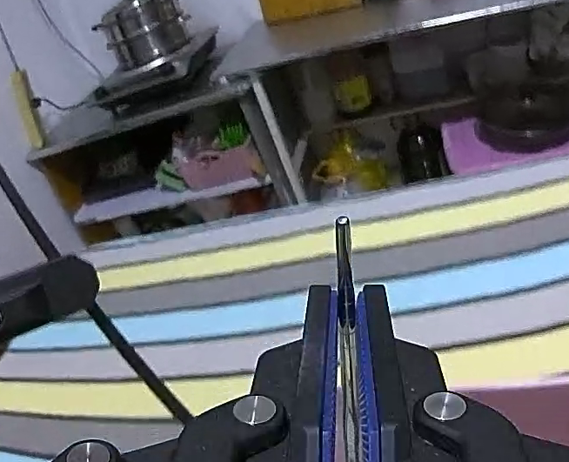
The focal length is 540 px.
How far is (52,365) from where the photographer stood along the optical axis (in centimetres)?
57.2

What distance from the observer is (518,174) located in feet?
1.849

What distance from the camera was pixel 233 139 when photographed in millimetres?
1349

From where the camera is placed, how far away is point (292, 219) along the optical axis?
65.3cm

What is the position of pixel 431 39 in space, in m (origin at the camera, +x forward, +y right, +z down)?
(1.417, 0.417, -0.543)

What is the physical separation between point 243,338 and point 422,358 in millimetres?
432

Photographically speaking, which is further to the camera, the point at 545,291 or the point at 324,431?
the point at 545,291

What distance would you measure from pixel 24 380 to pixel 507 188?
596 millimetres

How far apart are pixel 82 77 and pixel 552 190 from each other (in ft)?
5.275

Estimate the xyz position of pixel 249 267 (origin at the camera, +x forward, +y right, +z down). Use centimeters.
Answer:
(60.5, -4.0, 4.1)

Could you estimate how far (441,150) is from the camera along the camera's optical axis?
5.179 feet

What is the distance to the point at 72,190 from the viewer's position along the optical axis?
1564 millimetres

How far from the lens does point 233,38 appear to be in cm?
162.0

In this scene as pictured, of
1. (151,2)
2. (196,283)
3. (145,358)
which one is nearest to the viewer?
(145,358)

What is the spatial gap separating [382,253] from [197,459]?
0.484m

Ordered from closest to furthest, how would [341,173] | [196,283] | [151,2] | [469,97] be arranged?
[196,283]
[151,2]
[469,97]
[341,173]

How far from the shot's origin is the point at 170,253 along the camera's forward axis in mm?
687

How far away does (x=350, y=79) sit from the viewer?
4.892ft

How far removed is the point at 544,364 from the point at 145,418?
1.132 ft

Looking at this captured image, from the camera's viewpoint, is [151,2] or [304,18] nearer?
[151,2]

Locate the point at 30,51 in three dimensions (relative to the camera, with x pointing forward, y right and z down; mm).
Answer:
(1468, -803, -529)

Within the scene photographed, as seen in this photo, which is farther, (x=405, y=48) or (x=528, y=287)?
(x=405, y=48)

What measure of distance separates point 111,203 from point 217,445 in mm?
1571
